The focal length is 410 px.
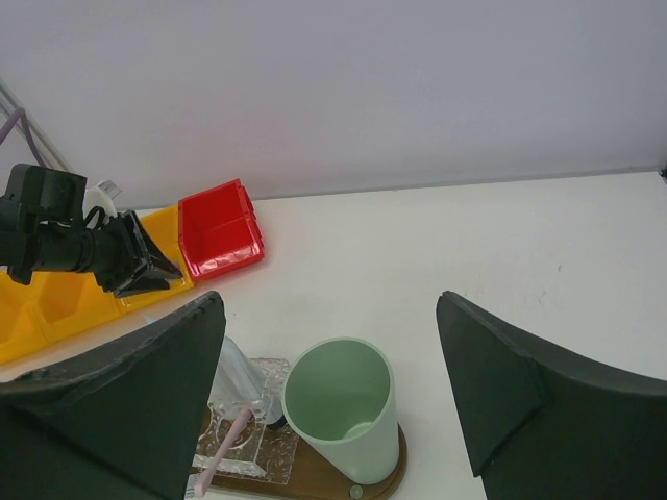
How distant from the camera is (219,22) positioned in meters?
0.628

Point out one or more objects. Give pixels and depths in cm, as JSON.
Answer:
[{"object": "pink toothbrush", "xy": [221, 446], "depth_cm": 32.9}, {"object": "tray", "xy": [325, 477], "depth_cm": 37.9}, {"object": "tube", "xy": [235, 370], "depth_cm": 34.3}, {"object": "cup", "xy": [339, 408], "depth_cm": 38.0}]

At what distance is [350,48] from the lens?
2.020ft

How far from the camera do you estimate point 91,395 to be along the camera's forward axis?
0.068 m

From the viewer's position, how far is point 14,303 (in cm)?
72.0

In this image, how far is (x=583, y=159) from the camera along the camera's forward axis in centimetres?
65.9

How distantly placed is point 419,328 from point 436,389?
84mm

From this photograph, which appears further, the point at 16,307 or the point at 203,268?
the point at 16,307

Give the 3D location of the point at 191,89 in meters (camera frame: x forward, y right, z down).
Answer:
(0.718, -0.257, -0.292)

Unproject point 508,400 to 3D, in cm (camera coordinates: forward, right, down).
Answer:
(9.1, 3.9, 3.3)

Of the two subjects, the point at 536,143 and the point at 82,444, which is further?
the point at 536,143

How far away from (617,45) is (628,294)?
0.338m

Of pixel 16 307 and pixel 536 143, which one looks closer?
pixel 536 143

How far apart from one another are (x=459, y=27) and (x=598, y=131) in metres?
0.274

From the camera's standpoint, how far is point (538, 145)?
0.659 m

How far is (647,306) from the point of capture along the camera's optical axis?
17.80 inches

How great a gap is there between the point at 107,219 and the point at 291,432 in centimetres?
37.0

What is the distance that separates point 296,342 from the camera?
1.770ft
